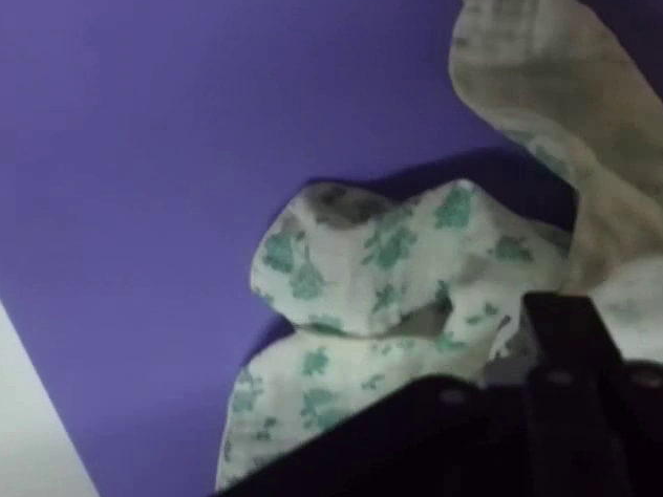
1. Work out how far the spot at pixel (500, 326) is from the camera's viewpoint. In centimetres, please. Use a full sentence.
Along the camera's viewing axis, the spot at pixel (500, 326) is 23.2 cm out.
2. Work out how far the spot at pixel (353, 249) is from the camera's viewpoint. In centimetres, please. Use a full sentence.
Along the camera's viewing axis, the spot at pixel (353, 249) is 23.3 cm out.
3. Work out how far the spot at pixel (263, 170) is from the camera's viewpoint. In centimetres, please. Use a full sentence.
Along the camera's viewing axis, the spot at pixel (263, 170) is 25.2 cm out.
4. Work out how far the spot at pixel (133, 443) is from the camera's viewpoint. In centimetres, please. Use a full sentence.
Along the camera's viewing axis, the spot at pixel (133, 443) is 28.9 cm out.
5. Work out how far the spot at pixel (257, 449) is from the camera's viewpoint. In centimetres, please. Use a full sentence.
Along the camera's viewing axis, the spot at pixel (257, 449) is 28.0 cm out.
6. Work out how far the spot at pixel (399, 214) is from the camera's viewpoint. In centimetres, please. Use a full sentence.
Along the camera's viewing axis, the spot at pixel (399, 214) is 23.1 cm out.
